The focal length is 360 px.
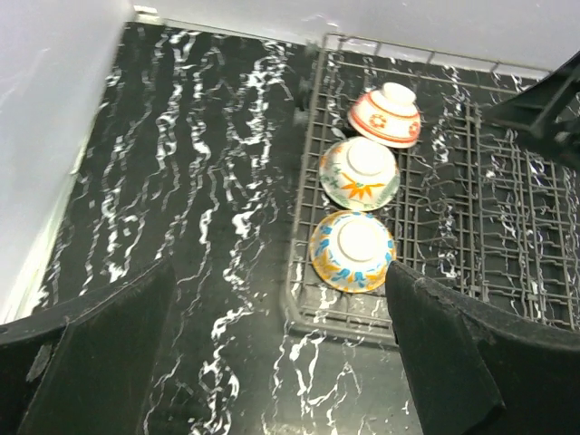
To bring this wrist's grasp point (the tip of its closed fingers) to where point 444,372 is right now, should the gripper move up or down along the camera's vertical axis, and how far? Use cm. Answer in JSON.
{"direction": "down", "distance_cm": 2.2}

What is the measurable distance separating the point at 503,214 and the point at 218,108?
0.482 metres

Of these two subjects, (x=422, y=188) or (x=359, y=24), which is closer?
(x=422, y=188)

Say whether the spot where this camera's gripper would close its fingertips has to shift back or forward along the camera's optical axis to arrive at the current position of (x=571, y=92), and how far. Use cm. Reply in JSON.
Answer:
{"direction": "forward", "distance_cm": 17.9}

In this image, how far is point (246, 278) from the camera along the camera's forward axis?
0.498 m

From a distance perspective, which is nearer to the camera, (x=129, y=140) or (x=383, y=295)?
(x=383, y=295)

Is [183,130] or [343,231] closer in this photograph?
[343,231]

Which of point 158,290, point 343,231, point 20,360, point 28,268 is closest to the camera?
point 20,360

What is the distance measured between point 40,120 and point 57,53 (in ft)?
0.320

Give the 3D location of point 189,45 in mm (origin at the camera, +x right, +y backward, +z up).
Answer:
(-164, -617, 305)

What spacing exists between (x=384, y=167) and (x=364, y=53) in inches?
10.66

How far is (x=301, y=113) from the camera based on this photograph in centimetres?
58.7

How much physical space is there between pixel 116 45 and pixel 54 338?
67.2 centimetres

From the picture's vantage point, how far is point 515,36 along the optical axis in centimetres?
58.1

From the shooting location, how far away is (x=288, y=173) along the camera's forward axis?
0.552m

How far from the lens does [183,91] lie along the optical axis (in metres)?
0.586

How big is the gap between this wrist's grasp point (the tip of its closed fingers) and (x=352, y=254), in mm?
314

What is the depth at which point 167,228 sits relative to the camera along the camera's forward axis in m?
0.512

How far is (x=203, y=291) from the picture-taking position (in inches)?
19.21

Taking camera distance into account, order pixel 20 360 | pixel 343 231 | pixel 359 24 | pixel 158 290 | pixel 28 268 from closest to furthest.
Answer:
1. pixel 20 360
2. pixel 158 290
3. pixel 343 231
4. pixel 28 268
5. pixel 359 24

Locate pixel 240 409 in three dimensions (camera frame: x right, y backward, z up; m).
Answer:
(-0.054, -0.445, -0.239)

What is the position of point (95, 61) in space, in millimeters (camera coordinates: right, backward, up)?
(-304, -567, 257)

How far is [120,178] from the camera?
0.531 m

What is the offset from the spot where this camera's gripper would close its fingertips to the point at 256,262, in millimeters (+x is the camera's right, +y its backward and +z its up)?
(-37, -356, -41)

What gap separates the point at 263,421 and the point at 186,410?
0.098 m

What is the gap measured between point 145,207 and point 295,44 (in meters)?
0.389

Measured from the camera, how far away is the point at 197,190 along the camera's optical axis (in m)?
0.533
